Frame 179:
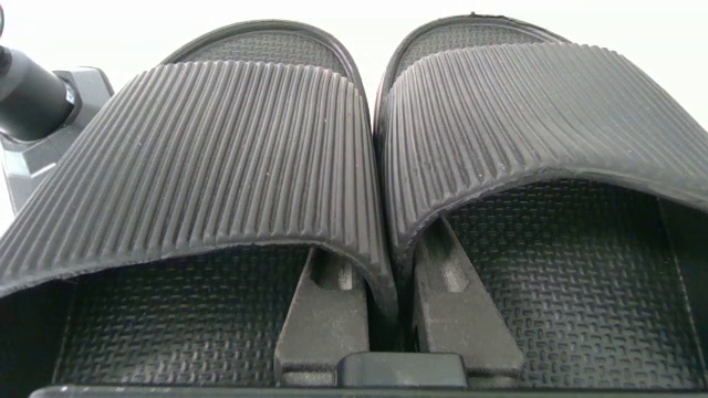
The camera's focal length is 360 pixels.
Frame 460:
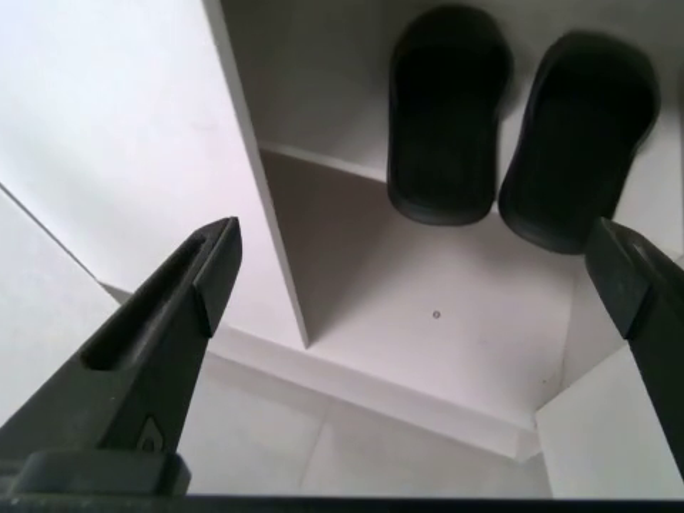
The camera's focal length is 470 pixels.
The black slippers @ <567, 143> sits 293 mm from the camera.
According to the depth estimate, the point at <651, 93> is 280 mm from the camera.
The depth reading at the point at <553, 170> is 286 mm.
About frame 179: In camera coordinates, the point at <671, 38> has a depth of 369 mm.
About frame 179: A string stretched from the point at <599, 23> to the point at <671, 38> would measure 69 mm.
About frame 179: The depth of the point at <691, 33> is 364 mm.
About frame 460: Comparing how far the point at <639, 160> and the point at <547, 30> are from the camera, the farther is the point at <547, 30>.
